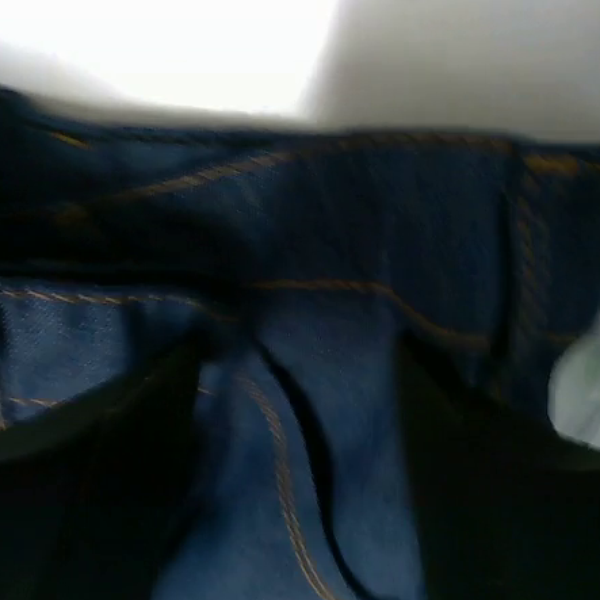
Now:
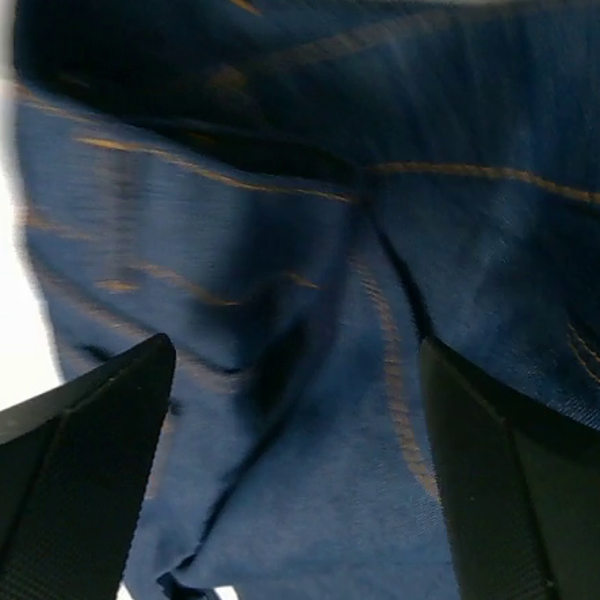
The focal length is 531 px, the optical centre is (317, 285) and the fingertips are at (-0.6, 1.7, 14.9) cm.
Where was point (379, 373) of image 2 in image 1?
[271, 477]
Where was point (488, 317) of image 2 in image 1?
[378, 413]
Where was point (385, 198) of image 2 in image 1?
[259, 313]
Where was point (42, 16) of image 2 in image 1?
out of view
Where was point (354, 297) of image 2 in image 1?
[241, 402]
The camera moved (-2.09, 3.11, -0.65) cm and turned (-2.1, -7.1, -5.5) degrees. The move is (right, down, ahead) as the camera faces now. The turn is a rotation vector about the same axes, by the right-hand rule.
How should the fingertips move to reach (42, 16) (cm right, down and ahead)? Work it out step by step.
In image 1: out of view, so can't triangulate
Depth by eye ≈ 15.4 cm
Right of the camera ≈ -8.1 cm
Down from the camera ≈ -7.9 cm
From the fingertips = (right, down, depth) − fingertips = (-8.1, -7.9, 15.4) − (-0.6, 1.7, 14.9) = (-7.5, -9.6, 0.5) cm
Between the fingers? no
